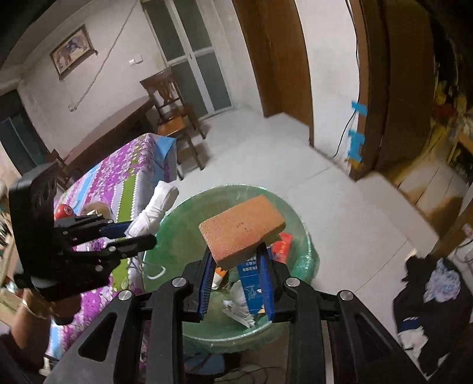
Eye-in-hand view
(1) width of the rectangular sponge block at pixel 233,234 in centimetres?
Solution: 3.1 centimeters
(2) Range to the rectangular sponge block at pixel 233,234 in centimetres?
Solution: 10.3 centimeters
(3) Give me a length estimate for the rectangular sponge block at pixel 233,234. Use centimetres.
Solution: 4.7 centimeters
